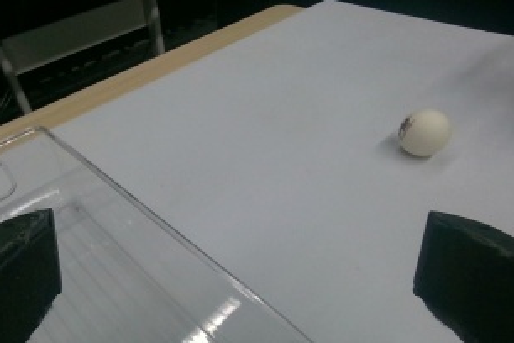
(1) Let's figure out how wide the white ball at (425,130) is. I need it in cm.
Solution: 4.1 cm.
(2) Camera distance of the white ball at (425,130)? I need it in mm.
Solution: 302 mm.
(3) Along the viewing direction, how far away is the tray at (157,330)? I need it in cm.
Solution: 23.1 cm.
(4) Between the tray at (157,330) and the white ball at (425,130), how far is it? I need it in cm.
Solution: 26.6 cm.
